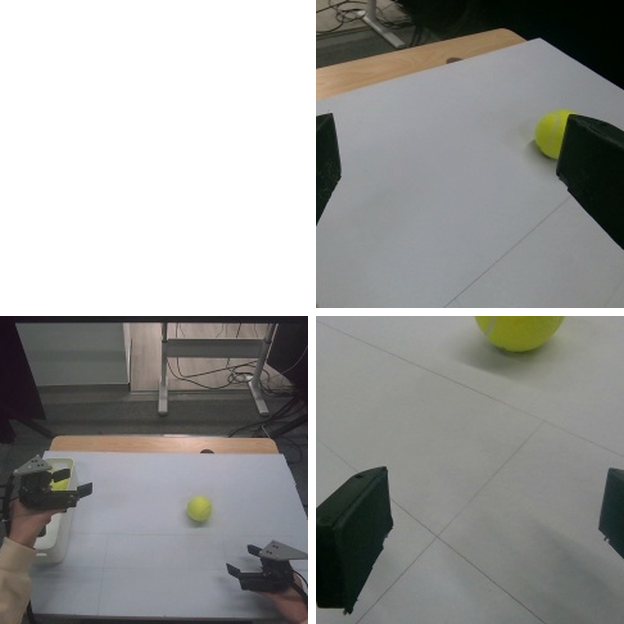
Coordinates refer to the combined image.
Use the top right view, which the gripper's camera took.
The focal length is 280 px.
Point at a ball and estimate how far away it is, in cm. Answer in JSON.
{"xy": [551, 131], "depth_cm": 35.5}
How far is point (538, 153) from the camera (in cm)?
39.3
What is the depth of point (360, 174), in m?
0.316
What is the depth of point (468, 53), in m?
0.605
